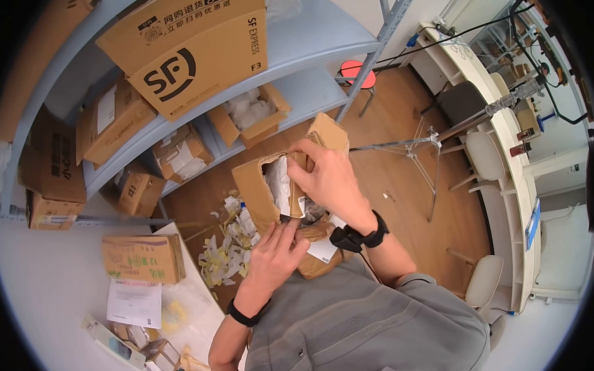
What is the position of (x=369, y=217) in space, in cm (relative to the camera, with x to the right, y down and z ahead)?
(11.3, 4.9, 29.6)

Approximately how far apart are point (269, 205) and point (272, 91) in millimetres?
549

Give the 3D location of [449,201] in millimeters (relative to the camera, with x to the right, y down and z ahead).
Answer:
(1509, 155, 1560)

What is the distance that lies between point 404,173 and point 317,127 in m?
1.458

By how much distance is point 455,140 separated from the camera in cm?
147.7

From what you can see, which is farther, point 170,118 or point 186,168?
point 186,168

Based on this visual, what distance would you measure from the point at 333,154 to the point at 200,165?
26.86 inches

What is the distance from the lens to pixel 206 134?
86.2cm

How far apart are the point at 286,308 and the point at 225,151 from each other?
72.1 cm

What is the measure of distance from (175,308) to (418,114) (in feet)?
7.780

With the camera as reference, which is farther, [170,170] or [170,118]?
[170,170]

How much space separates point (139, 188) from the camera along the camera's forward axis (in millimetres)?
644

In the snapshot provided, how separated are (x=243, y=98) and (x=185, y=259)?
71.8 cm

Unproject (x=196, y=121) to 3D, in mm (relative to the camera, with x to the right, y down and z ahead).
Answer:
(-487, -315, 857)

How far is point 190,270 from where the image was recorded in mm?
706

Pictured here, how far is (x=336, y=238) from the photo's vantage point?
33.2 cm

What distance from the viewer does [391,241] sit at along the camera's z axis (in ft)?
1.046

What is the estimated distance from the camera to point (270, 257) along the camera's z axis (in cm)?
30.3

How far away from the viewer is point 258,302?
31.6 cm

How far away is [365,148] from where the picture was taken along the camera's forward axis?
5.347 ft
